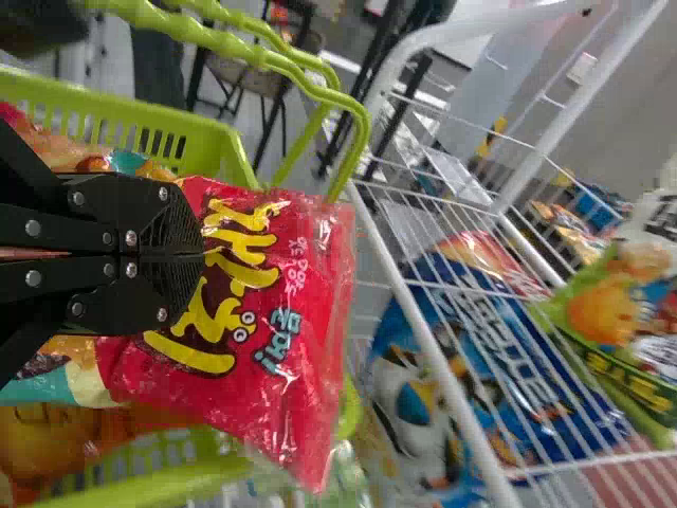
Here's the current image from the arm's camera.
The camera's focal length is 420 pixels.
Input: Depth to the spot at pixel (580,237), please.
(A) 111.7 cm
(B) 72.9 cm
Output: (A)
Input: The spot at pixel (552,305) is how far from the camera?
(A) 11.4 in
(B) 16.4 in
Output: (B)
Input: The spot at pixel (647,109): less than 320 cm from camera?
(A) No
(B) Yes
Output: (B)
